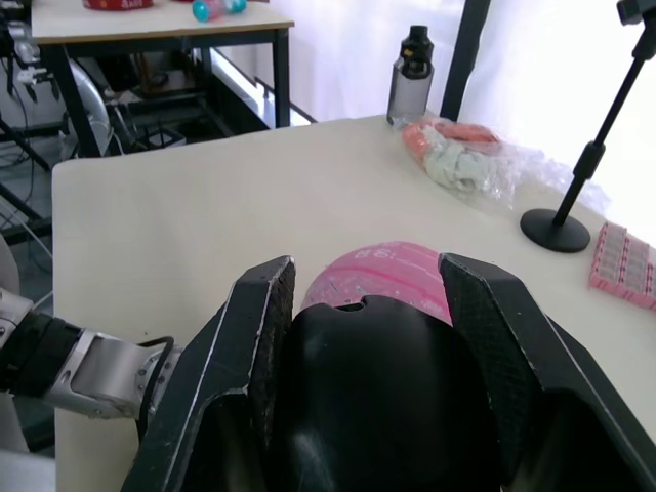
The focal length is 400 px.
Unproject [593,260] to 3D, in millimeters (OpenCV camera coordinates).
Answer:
(375, 26, 562)

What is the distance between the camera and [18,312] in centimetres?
29.5

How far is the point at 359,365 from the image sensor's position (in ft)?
0.229

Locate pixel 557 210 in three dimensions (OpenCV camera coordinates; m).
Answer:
(0.377, -0.053, 0.658)

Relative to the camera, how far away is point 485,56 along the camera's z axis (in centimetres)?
92.4

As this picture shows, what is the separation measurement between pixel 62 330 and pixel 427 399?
0.333 m

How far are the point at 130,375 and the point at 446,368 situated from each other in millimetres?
312

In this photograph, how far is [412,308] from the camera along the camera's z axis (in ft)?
0.283

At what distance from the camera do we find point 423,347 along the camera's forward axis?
74 mm

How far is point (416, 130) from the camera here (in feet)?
2.420

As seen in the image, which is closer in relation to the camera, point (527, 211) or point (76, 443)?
point (76, 443)

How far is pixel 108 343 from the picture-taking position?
31.9 centimetres

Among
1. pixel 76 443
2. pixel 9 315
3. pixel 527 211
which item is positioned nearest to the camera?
pixel 9 315

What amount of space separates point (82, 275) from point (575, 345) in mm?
568

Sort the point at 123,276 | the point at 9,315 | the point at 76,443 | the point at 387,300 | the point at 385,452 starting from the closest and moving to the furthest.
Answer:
the point at 385,452
the point at 387,300
the point at 9,315
the point at 76,443
the point at 123,276

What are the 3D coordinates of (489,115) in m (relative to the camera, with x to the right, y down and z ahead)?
(0.382, -0.305, 0.952)

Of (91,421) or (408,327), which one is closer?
(408,327)

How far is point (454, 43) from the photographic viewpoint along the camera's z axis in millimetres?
990

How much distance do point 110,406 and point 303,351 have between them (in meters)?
0.304

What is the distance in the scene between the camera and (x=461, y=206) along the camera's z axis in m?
0.661

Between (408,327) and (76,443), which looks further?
(76,443)
